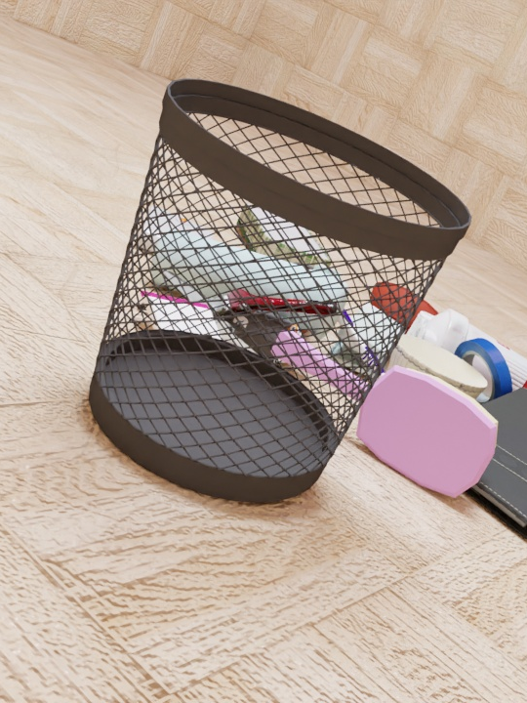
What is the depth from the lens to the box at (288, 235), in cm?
138.7
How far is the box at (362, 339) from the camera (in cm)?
110.8
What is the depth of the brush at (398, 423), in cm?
83.0
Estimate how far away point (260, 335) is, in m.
0.90
